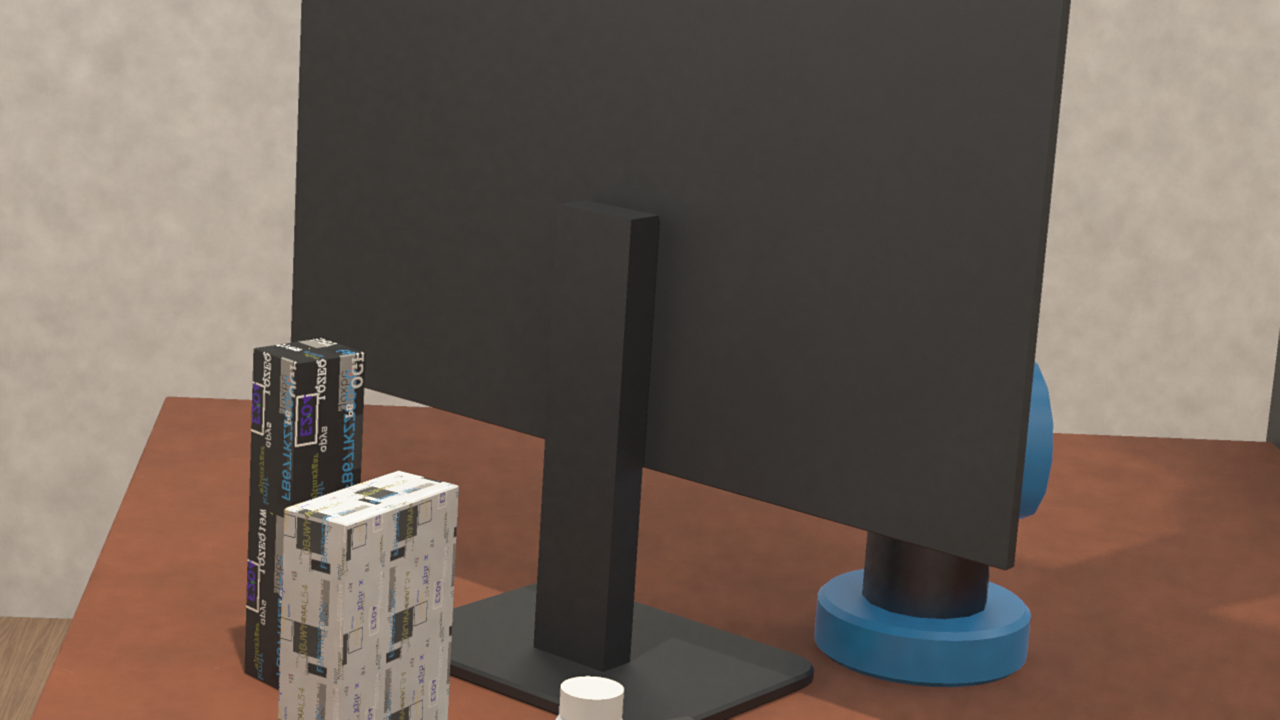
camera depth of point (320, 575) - 4 ft
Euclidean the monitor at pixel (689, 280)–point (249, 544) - 1 ft
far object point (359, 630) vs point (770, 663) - Point (770, 663)
